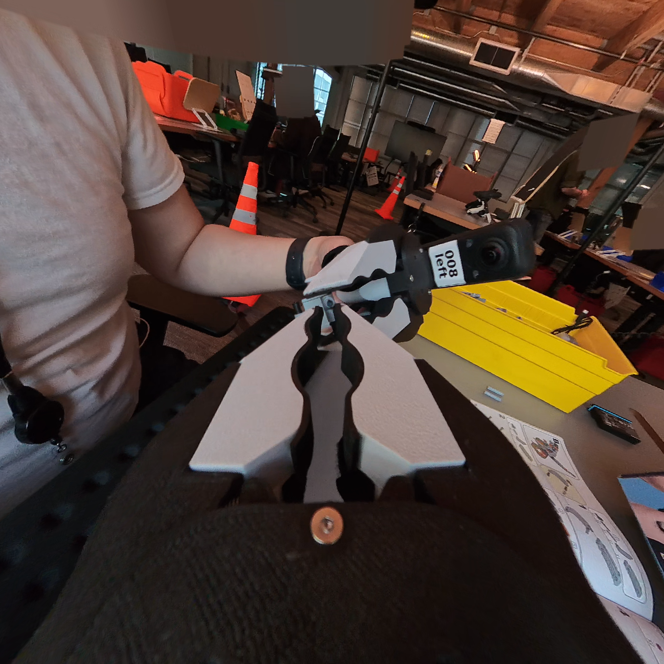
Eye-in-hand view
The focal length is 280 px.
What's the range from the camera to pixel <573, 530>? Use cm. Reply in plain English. The estimated depth of pixel <573, 530> from the camera is 24.5cm.
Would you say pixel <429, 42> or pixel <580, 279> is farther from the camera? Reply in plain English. Between pixel <429, 42> and pixel <580, 279>, the object deeper in the scene is pixel <429, 42>.
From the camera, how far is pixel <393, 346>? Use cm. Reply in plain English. Pixel <393, 346> is at a depth of 10.2cm.
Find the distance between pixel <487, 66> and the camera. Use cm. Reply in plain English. Pixel <487, 66> appears at a camera distance of 452.6cm.
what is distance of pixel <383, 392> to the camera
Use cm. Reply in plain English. The distance between the lens and pixel <383, 392> is 8.3cm.
